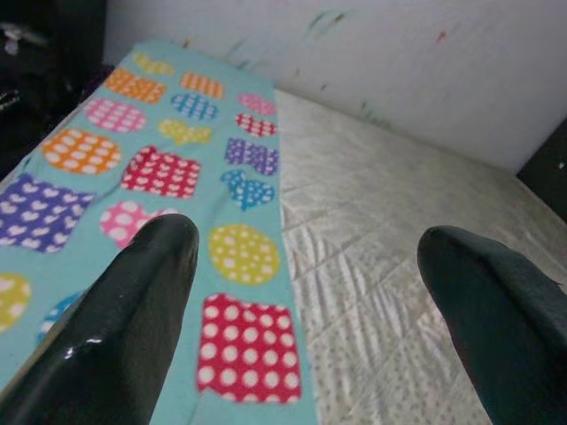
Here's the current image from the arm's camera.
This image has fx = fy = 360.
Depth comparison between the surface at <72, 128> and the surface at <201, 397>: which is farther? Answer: The surface at <72, 128>.
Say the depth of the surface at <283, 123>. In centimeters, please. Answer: 110.8 centimetres.
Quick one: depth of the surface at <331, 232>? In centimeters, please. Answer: 75.6 centimetres.
